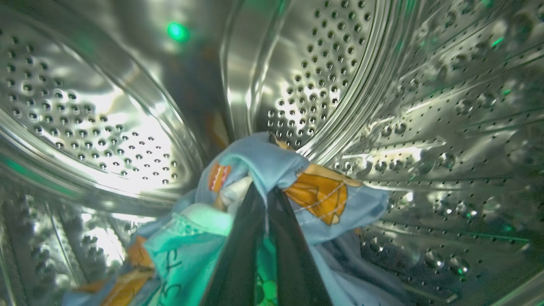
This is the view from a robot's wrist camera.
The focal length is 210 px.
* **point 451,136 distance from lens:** 190 mm
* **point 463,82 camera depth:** 186 mm
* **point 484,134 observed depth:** 167 mm
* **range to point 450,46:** 198 mm
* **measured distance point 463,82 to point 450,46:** 41 mm
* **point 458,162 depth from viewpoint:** 181 mm
